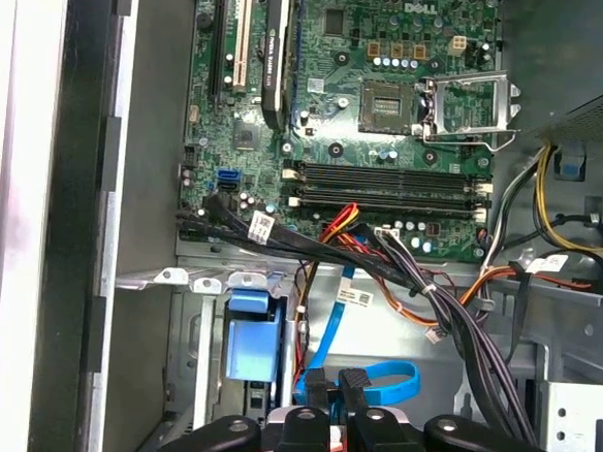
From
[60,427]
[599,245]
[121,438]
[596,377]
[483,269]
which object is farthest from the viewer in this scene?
[599,245]

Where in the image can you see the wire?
[409,382]

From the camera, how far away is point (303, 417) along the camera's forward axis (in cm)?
11.4

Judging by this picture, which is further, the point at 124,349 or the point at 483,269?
the point at 483,269

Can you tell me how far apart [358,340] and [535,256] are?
16.0 cm

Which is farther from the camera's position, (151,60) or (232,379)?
(151,60)

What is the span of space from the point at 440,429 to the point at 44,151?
0.37 metres

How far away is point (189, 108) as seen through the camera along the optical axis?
333mm

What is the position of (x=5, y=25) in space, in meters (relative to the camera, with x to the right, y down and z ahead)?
(-0.254, -0.173, 0.354)

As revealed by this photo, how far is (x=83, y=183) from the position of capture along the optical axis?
170 mm

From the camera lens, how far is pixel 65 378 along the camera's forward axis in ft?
0.55

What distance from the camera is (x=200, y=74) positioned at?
33.3cm

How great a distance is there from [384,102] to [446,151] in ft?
0.21

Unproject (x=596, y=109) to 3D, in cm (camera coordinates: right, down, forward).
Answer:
(17.4, -6.9, 23.7)

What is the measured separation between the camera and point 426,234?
31.9cm

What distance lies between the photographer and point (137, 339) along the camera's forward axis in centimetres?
26.4

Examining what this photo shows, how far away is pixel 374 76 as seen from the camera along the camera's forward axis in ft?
1.09

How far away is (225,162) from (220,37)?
0.323 feet
